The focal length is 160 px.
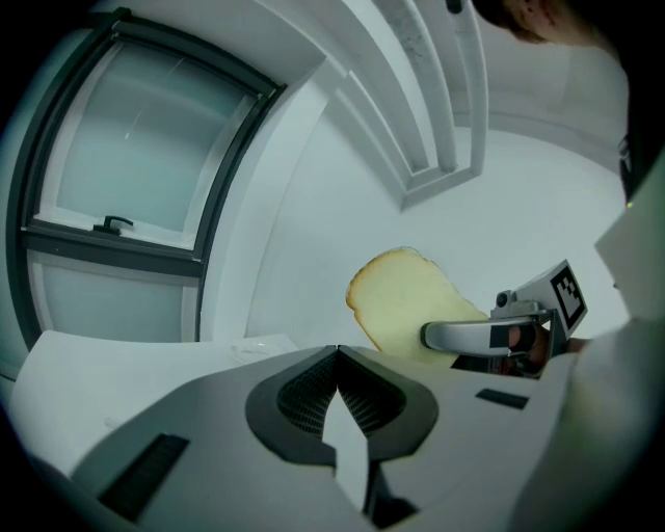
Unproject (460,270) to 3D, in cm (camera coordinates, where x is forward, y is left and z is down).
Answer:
(79.5, -76.7, 2.3)

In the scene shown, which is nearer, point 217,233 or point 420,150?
point 217,233

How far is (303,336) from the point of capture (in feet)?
2.392

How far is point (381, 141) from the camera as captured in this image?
0.714 meters

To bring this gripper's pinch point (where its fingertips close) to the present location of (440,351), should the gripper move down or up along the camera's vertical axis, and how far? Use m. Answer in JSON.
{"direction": "down", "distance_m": 0.019}

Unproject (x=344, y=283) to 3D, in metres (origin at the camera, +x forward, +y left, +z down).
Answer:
(0.838, -0.058, 0.088)

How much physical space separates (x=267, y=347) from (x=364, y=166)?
2.848ft

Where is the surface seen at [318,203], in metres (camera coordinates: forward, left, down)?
(0.567, 0.057, -0.242)

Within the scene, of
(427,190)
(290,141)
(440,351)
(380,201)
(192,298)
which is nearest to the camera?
(440,351)

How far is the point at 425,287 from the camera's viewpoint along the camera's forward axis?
139 millimetres

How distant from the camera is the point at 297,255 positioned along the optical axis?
1.884 ft

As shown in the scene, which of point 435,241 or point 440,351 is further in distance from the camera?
point 435,241

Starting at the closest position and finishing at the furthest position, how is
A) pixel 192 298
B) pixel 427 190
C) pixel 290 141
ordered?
pixel 290 141
pixel 192 298
pixel 427 190

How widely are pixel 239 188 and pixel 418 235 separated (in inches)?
41.19

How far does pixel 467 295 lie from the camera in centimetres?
74.7

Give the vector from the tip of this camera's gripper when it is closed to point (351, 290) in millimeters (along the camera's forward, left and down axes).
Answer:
(41, -10, -30)

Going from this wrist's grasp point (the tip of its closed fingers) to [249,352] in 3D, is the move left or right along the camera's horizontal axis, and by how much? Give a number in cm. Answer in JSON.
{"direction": "left", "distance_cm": 25.9}

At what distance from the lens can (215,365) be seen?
0.308m

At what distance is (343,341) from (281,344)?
612 mm

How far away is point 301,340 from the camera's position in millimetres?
729

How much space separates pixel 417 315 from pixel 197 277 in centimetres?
79.6

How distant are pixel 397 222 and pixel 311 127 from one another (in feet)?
2.930

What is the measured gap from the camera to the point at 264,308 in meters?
0.534

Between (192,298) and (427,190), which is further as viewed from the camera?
(427,190)

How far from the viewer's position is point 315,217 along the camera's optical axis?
57.7cm

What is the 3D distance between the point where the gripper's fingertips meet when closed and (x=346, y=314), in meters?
0.875

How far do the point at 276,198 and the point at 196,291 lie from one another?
0.571 m
